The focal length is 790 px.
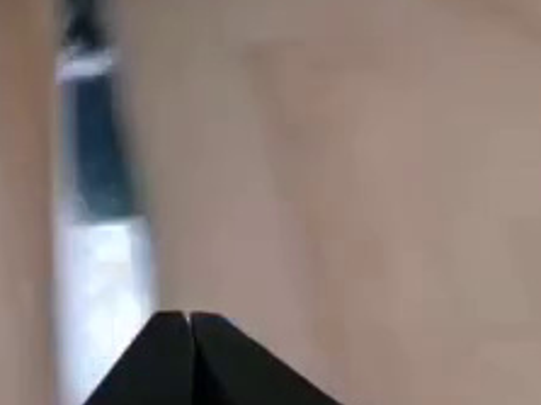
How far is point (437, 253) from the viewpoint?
0.172m

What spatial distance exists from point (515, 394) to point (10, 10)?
13.8 cm

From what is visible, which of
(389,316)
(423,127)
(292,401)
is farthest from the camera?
(423,127)

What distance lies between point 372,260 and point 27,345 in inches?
2.85

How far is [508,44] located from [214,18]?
0.069 metres

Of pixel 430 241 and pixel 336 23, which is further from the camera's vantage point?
pixel 336 23

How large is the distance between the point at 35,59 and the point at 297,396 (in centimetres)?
12.5

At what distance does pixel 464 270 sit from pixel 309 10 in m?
0.071

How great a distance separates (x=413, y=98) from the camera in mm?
188

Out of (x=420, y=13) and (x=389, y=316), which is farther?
(x=420, y=13)

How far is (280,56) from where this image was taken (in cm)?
18.7

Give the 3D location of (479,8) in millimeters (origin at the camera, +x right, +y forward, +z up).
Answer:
(48, 201, 46)

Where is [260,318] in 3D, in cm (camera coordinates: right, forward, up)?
(-0.2, 15.9, -2.3)

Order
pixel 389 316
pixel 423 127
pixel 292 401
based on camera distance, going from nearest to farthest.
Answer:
1. pixel 292 401
2. pixel 389 316
3. pixel 423 127

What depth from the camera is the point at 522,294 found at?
0.171 metres

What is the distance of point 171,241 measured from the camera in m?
0.163

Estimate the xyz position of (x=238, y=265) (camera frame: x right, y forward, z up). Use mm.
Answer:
(-7, 164, -13)

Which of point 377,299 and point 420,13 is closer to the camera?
point 377,299

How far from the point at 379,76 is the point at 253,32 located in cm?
3.1

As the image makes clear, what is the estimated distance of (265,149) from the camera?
17.6 centimetres

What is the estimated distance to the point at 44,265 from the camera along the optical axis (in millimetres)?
157

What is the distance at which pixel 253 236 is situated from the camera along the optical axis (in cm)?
16.7

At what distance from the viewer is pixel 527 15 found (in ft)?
0.664
